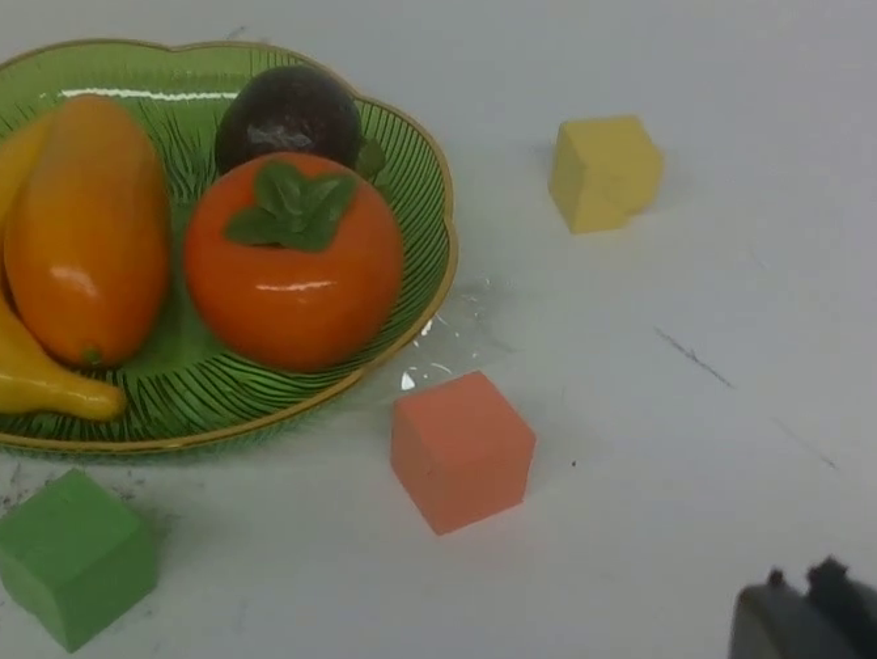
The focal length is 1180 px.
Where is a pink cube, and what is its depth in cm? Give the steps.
Location: (465, 440)
Edge pixels: (437, 385), (489, 515)
Size in the image = √((489 − 437)² + (515 − 385)²) = 140 px
Actual size ≈ 4.9 cm
Distance = focal length × actual size / size in the image = 1180 × 4.9 / 140 = 41.3 cm
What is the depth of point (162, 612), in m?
0.389
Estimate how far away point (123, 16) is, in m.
0.663
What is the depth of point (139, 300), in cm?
44.0
